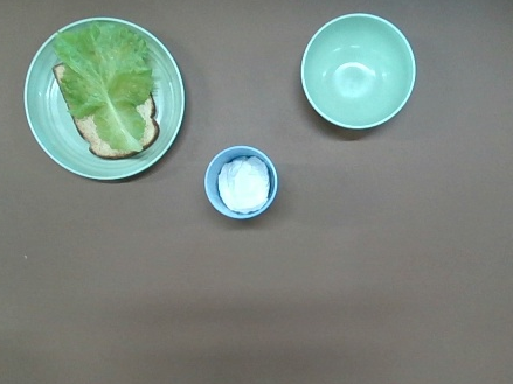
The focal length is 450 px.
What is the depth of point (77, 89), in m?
0.559
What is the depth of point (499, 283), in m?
0.604
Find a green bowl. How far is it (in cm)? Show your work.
Pixel: (359, 60)
Edges: (317, 111), (399, 30)
Apparent span = √((399 - 317)² + (111 - 30)²) = 115 px
Physical span ≈ 13.3 cm
Distance = focal length × physical span / apparent span = 450 × 13.3 / 115 = 52.0 cm
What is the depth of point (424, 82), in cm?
58.5
